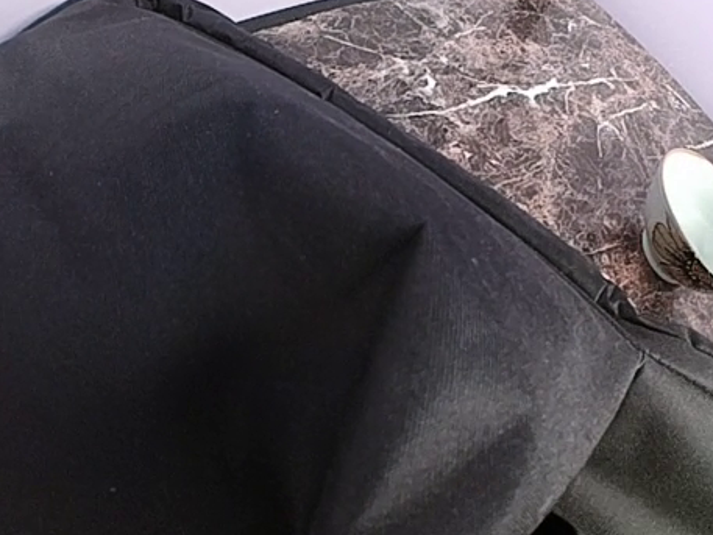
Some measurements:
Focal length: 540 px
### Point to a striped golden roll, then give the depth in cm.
I can't tell, because I don't see any striped golden roll.

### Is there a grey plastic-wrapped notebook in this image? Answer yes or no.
No

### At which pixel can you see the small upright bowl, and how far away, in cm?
(704, 222), 37 centimeters

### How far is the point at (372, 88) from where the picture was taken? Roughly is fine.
37 centimeters

